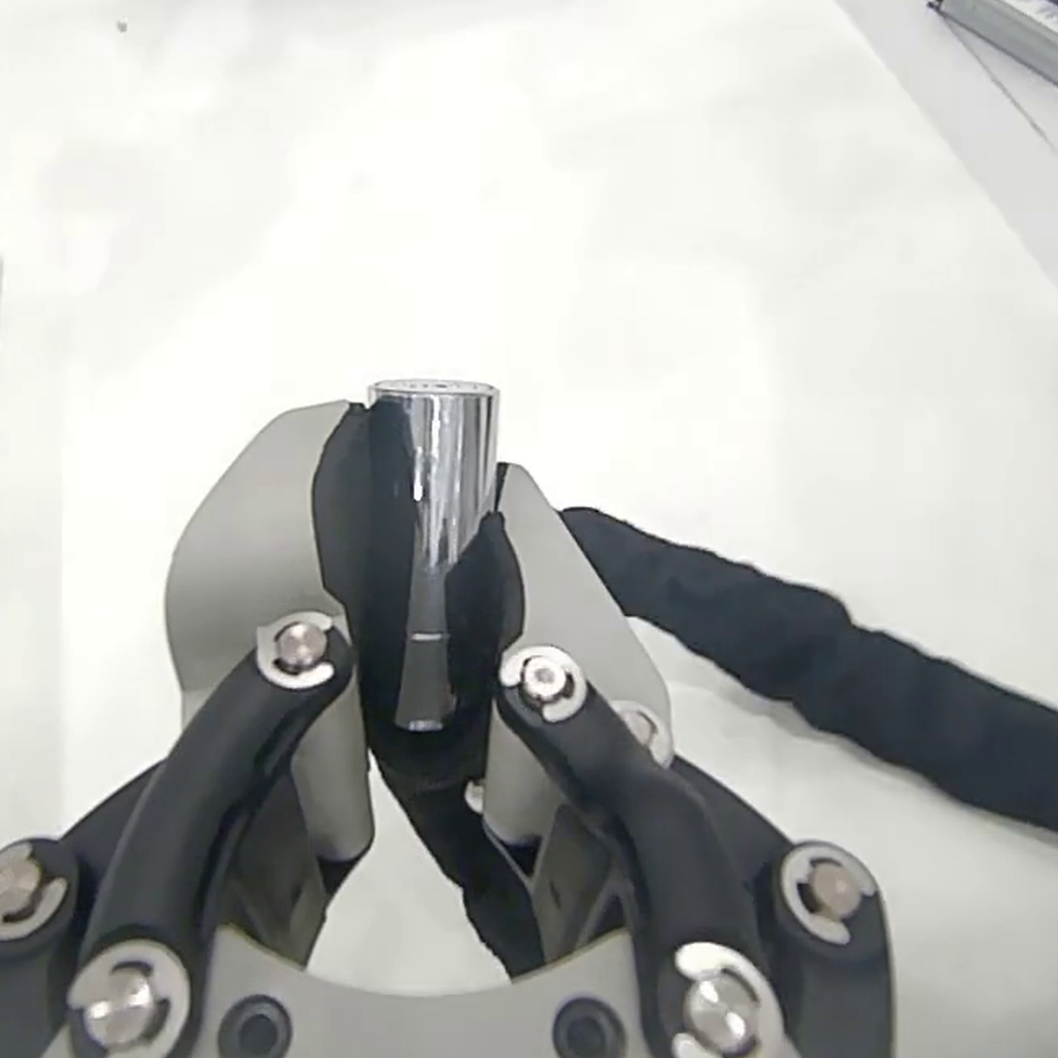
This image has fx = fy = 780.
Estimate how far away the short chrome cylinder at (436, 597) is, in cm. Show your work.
True size ~ 5.1 cm
Edges: (436, 380), (436, 727)
Size in the image = 727 - 380 = 347 px
Depth = focal length * true size / size in the image = 780 * 5.1 / 347 = 11.5 cm
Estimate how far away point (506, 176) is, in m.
0.340
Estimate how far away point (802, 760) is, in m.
0.215
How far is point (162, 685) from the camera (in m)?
0.250
